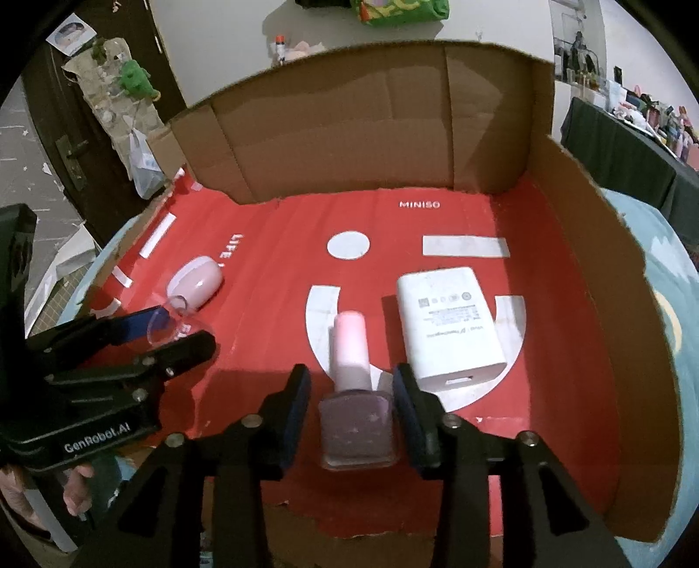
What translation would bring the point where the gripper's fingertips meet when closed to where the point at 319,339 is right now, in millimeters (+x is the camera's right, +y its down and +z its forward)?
(-19, -15, 26)

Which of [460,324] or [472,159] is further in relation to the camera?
[472,159]

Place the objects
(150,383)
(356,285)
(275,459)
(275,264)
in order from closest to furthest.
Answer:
(275,459) < (150,383) < (356,285) < (275,264)

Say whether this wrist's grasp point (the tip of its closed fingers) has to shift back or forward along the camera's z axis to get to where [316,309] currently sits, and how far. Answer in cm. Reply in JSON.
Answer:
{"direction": "forward", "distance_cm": 4.0}

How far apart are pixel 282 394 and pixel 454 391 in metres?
0.08

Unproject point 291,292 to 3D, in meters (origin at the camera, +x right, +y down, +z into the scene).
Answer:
(-0.041, -0.008, 0.183)

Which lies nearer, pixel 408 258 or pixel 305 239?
pixel 408 258

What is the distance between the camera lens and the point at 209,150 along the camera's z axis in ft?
0.74

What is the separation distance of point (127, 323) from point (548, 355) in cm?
26.8

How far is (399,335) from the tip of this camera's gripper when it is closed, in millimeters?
38

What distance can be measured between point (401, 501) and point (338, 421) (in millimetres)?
50

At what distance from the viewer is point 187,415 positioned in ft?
0.45

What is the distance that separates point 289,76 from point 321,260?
0.16m

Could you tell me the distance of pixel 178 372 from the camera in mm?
115

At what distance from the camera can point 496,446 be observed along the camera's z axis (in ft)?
0.22

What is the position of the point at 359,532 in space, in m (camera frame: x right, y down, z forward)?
(0.004, 0.101, 0.086)

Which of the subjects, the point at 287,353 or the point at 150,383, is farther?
the point at 287,353

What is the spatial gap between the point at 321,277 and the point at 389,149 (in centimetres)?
12.9

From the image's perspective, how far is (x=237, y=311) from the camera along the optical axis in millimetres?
183

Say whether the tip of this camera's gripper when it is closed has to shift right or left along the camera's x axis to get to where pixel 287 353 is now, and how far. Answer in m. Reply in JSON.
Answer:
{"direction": "left", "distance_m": 0.039}

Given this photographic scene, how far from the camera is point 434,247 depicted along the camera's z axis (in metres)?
0.19

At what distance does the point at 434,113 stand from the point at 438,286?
0.15 meters

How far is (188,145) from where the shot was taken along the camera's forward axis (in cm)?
22.0

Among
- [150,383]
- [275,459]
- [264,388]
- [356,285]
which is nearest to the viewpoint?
[275,459]

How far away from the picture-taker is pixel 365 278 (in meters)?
0.18

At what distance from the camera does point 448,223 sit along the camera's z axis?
7.80 inches

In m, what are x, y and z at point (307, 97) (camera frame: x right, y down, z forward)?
(-0.036, -0.173, 0.175)
